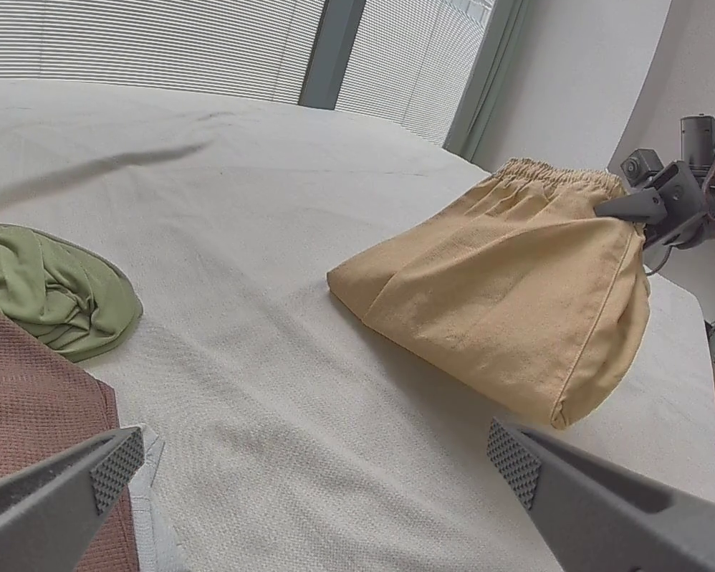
nearest to cam (the point at [509, 449]|the point at [276, 81])	The point at [509, 449].
viewer distance to the point at [564, 55]	164 cm.
nearer of the point at [178, 299] and the point at [309, 193]	The point at [178, 299].
